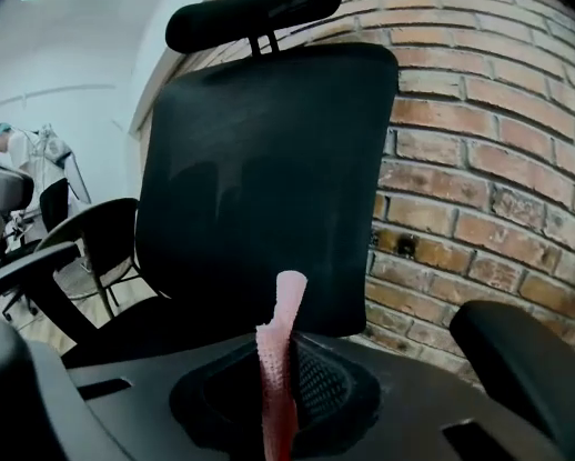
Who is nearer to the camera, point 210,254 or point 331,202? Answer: Point 331,202
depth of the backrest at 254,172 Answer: Around 258 mm
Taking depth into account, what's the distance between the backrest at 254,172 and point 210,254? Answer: Around 161 mm
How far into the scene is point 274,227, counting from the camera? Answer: Around 250 mm
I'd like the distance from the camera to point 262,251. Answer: Around 258 mm
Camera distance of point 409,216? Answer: Around 275 mm
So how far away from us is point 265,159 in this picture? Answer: Around 254 mm
